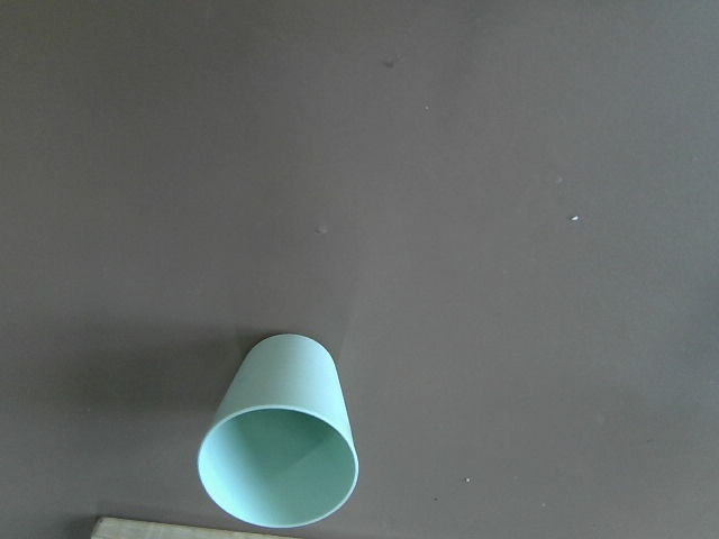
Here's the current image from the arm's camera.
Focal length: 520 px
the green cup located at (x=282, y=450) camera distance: 0.30 metres.
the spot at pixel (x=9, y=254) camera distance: 0.28 metres.
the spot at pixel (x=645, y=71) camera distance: 0.27 metres.
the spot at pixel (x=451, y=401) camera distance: 0.34 metres.
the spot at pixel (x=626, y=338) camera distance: 0.33 metres.
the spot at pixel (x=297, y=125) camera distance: 0.27 metres.
